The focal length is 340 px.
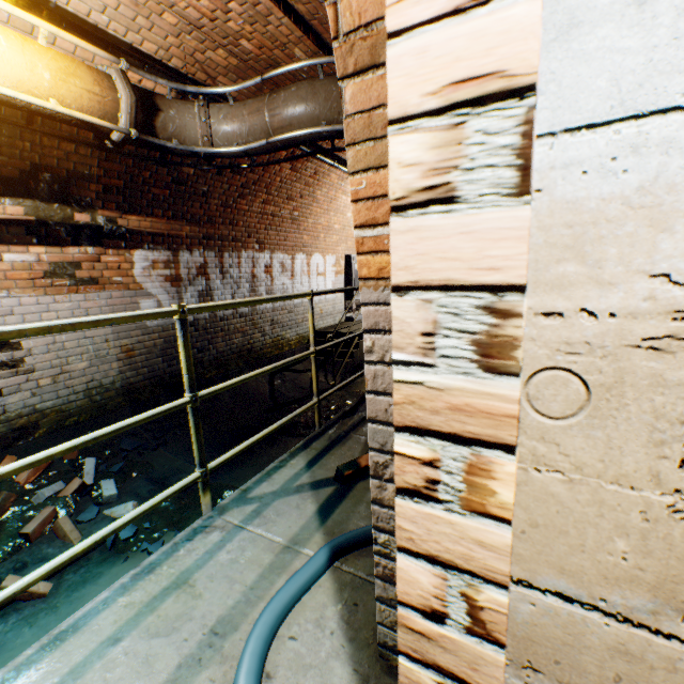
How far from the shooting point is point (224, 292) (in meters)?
6.13

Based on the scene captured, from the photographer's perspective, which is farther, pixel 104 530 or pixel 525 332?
pixel 104 530

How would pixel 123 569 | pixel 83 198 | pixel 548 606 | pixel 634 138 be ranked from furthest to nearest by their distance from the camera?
pixel 83 198, pixel 123 569, pixel 548 606, pixel 634 138

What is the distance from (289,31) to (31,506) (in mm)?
5245

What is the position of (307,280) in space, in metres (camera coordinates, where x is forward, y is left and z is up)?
(8.34, 0.85, 1.50)

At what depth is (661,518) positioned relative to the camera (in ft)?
2.18

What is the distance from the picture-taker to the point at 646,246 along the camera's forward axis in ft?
1.96

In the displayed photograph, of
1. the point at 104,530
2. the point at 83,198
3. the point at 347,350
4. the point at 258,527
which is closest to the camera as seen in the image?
the point at 104,530

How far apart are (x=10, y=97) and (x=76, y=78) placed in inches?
19.5

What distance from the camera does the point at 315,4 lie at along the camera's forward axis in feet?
10.3

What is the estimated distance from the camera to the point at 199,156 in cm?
338

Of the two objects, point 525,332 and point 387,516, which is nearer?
point 525,332

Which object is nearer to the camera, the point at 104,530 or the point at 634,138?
the point at 634,138

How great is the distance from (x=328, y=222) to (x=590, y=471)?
28.1ft

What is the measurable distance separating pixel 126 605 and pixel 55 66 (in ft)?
10.8

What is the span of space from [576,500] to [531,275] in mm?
489

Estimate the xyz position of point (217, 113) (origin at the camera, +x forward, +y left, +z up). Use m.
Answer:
(3.18, 1.16, 2.12)

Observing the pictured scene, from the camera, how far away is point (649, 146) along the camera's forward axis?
57 centimetres

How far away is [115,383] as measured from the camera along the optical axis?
4.61 m

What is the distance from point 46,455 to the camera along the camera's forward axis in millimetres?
1345

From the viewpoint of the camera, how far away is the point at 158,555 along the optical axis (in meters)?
1.76

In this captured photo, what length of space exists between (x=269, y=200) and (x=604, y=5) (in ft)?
21.6

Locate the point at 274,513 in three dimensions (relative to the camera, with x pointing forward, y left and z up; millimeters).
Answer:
(2027, 402, -1017)
